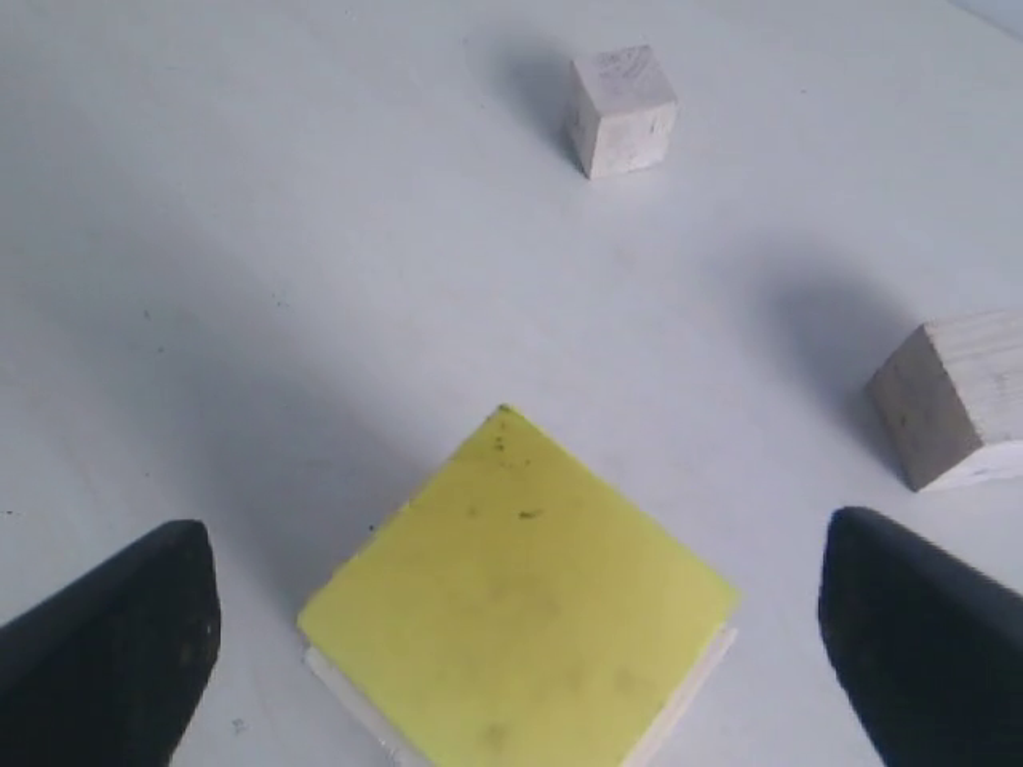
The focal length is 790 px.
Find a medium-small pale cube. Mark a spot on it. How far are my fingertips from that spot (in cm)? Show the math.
Where the fingertips would meet: at (519, 572), depth ≈ 12.0 cm
Medium-small pale cube: at (624, 111), depth ≈ 35.6 cm
Ahead = object depth - fingertip depth = 35.6 - 12.0 = 23.6 cm
Right of the fingertips ≈ 5.0 cm
Down from the fingertips ≈ -14.2 cm
Straight-line distance = sqrt(ahead^2 + right^2 + down^2) = sqrt(23.6^2 + 5.0^2 + (-14.2)^2) = 28.0 cm
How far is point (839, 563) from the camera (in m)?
0.113
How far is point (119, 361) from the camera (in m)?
0.326
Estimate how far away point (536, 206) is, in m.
0.376
